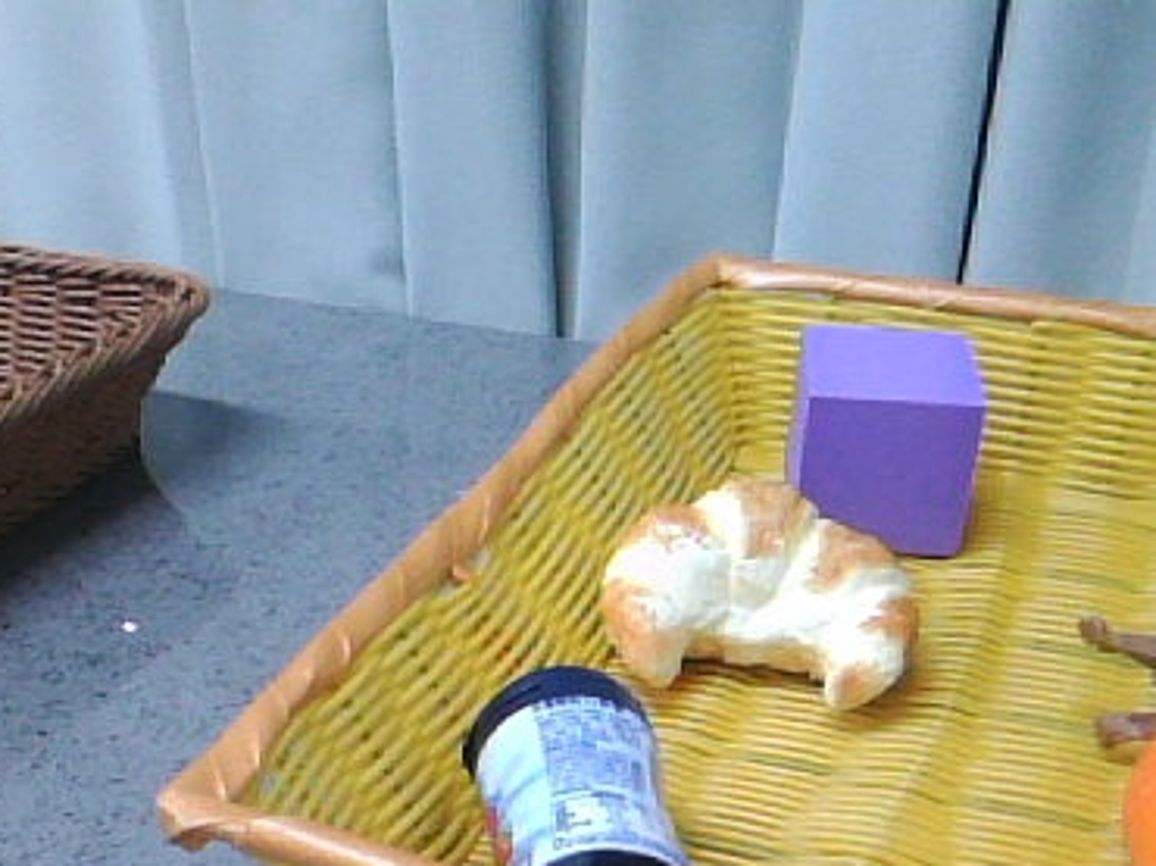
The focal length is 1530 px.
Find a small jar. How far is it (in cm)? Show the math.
Pixel: (563, 745)
Edge pixels: (491, 836), (657, 788)
Size in pixels = sqrt((657 - 491)^2 + (836 - 788)^2) = 173 px
True size ≈ 4.0 cm
Distance = focal length * true size / size in pixels = 1530 * 4.0 / 173 = 35.4 cm
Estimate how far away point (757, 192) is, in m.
0.739
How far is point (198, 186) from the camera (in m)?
0.832
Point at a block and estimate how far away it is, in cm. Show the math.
Pixel: (888, 401)
Edge pixels: (795, 425), (980, 449)
Size in pixels = sqrt((980 - 795)^2 + (449 - 425)^2) = 187 px
True size ≈ 6.3 cm
Distance = focal length * true size / size in pixels = 1530 * 6.3 / 187 = 51.5 cm
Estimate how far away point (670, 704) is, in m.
0.472
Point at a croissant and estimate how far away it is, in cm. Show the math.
Pixel: (742, 579)
Edge pixels: (607, 570), (917, 608)
Size in pixels = sqrt((917 - 607)^2 + (608 - 570)^2) = 312 px
True size ≈ 9.4 cm
Distance = focal length * true size / size in pixels = 1530 * 9.4 / 312 = 46.1 cm
